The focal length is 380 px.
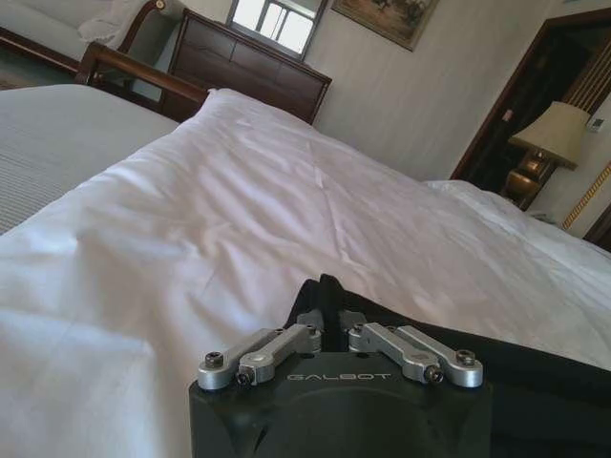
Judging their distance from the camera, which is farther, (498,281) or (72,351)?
(498,281)

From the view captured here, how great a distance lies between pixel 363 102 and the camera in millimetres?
3383

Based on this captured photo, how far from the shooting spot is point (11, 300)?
0.663 ft

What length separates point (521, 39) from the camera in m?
3.288

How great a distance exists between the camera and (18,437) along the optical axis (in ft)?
0.493

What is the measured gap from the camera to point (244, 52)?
107.41 inches

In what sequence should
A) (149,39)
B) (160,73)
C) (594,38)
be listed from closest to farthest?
1. (160,73)
2. (149,39)
3. (594,38)

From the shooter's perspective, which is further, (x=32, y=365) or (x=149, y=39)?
(x=149, y=39)

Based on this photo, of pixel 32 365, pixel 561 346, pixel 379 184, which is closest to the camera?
pixel 32 365

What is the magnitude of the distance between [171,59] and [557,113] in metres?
2.598

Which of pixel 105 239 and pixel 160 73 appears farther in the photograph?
pixel 160 73

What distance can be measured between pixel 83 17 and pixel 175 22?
28.35 inches

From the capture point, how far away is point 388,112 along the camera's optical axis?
135.35 inches

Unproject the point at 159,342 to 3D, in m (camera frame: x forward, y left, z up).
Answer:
(0.224, 0.089, -0.065)

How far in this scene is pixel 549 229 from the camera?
59.30 inches

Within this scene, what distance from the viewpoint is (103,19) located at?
2578 mm

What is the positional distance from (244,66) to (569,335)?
2716 mm

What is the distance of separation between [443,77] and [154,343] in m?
3.701

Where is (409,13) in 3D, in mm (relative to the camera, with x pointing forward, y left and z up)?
(3127, -844, 1843)

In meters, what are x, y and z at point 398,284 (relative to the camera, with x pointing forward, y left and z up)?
(0.467, -0.112, -0.063)

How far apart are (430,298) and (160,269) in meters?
0.330

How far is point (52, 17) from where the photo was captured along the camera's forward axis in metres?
2.727

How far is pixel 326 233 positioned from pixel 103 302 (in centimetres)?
30.8
